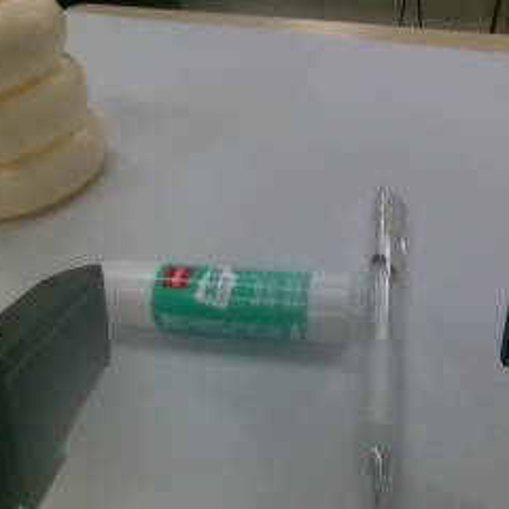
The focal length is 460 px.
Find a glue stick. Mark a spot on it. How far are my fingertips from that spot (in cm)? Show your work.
Where the fingertips would meet: pixel (300, 289), depth ≈ 11.2 cm
Glue stick: pixel (230, 304), depth ≈ 16.2 cm
Forward = object depth − fingertip depth = 16.2 − 11.2 = 5.0 cm
Right of the fingertips ≈ -2.1 cm
Down from the fingertips ≈ 0.9 cm
Distance = √(forward² + right² + down²) = √(5.0² + (-2.1)² + 0.9²) = 5.5 cm
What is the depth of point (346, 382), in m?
0.16
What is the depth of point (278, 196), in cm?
24.0
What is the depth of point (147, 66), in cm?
39.8
